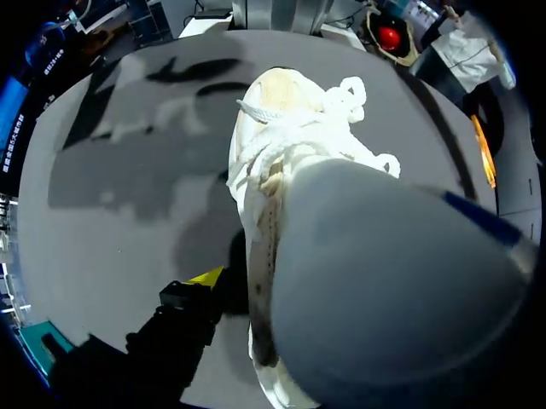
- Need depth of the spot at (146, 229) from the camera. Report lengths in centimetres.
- 15.2 cm
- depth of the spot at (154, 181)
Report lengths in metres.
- 0.158 m
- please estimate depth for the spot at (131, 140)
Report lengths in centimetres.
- 16.2 cm
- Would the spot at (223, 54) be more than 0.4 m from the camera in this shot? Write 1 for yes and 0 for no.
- 0
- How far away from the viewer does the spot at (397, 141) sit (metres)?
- 0.184 m
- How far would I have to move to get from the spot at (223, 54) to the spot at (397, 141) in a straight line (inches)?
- 10.5 in
